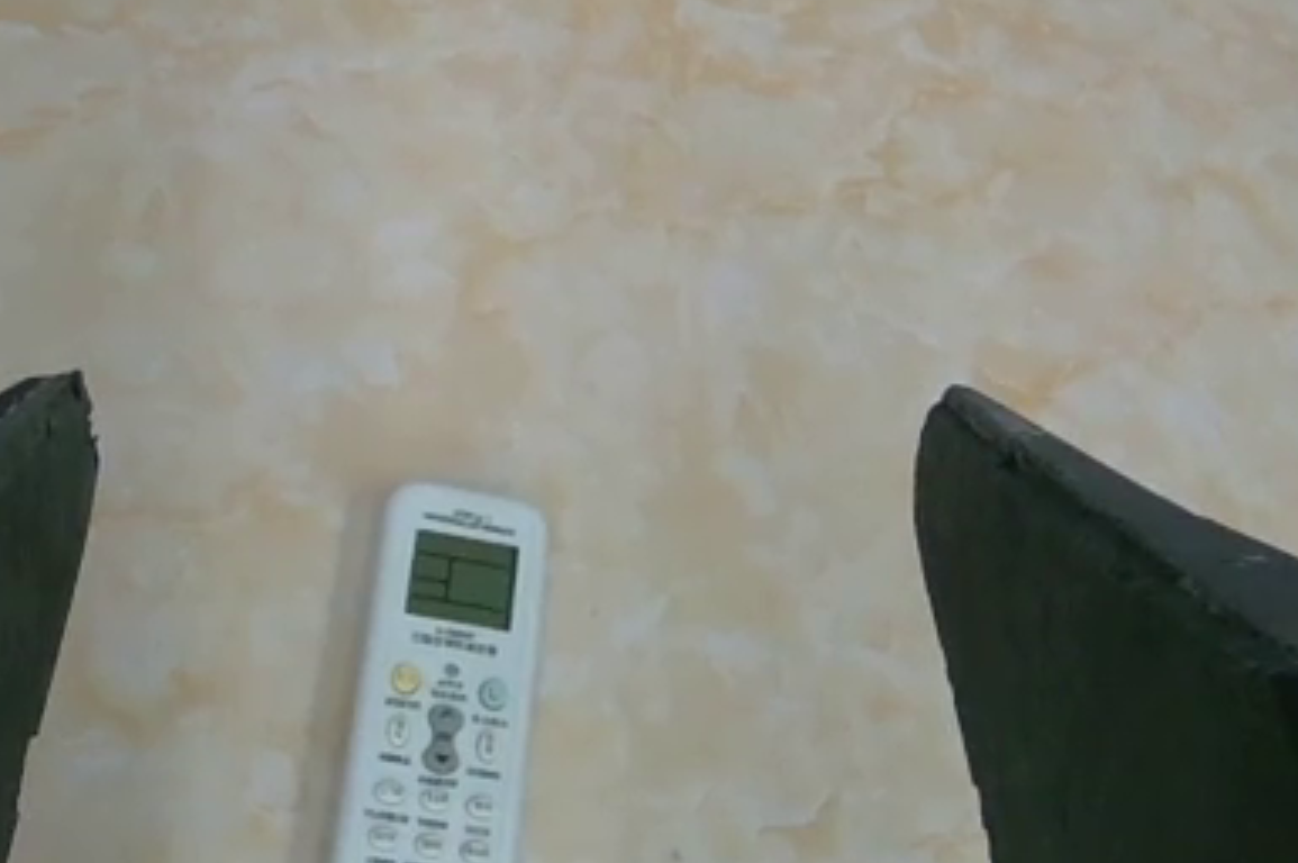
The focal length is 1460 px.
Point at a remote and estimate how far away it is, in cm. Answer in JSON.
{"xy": [429, 807], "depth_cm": 38.7}
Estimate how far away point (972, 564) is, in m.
0.129
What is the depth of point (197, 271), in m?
0.469
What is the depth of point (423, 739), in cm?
39.6
